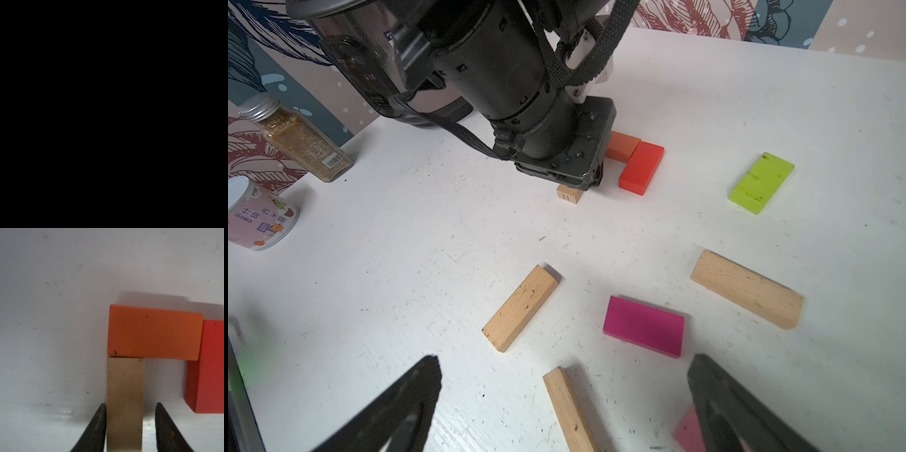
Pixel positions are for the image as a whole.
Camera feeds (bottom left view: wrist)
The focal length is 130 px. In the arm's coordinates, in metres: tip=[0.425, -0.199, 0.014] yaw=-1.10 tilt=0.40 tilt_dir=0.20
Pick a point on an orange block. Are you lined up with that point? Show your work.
Orange block: at (154, 332)
Where the gripper would land: (130, 408)
Gap right in the picture ≈ 0.013 m
Gap up in the picture ≈ 0.054 m
Picture right, in the arm's axes = (cos(yaw), sin(yaw)) = (cos(-1.10), sin(-1.10)) = (0.454, -0.891)
Picture up, in the arm's axes = (-sin(yaw), cos(yaw)) = (0.891, 0.454)
Move = gap right × picture right + gap up × picture up = 0.013 × (0.454, -0.891) + 0.054 × (0.891, 0.454) = (0.054, 0.013) m
New position = tip + move = (0.425, -0.199) + (0.054, 0.013) = (0.479, -0.186) m
Distance to move = √(0.054² + 0.013²) = 0.056 m
Lined up (within 0.02 m)? 0.056 ≥ 0.02, so no
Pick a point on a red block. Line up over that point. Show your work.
Red block: at (214, 367)
Where the gripper would land: (130, 408)
Gap right in the picture ≈ 0.053 m
Gap up in the picture ≈ 0.032 m
Picture right, in the arm's axes = (cos(yaw), sin(yaw)) = (cos(-1.10), sin(-1.10)) = (0.454, -0.891)
Picture up, in the arm's axes = (-sin(yaw), cos(yaw)) = (0.891, 0.454)
Move = gap right × picture right + gap up × picture up = 0.053 × (0.454, -0.891) + 0.032 × (0.891, 0.454) = (0.053, -0.033) m
New position = tip + move = (0.425, -0.199) + (0.053, -0.033) = (0.478, -0.232) m
Distance to move = √(0.053² + (-0.033)²) = 0.062 m
Already lined up (within 0.02 m)? 0.062 ≥ 0.02, so no
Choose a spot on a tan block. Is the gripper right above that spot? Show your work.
Tan block: at (124, 392)
Where the gripper would land: (130, 408)
Gap right in the picture ≈ -0.005 m
Gap up in the picture ≈ 0.018 m
Picture right, in the arm's axes = (cos(yaw), sin(yaw)) = (cos(-1.10), sin(-1.10)) = (0.454, -0.891)
Picture up, in the arm's axes = (-sin(yaw), cos(yaw)) = (0.891, 0.454)
Move = gap right × picture right + gap up × picture up = -0.005 × (0.454, -0.891) + 0.018 × (0.891, 0.454) = (0.014, 0.013) m
New position = tip + move = (0.425, -0.199) + (0.014, 0.013) = (0.439, -0.186) m
Distance to move = √(0.014² + 0.013²) = 0.019 m
Lined up (within 0.02 m)? 0.019 < 0.02, so yes
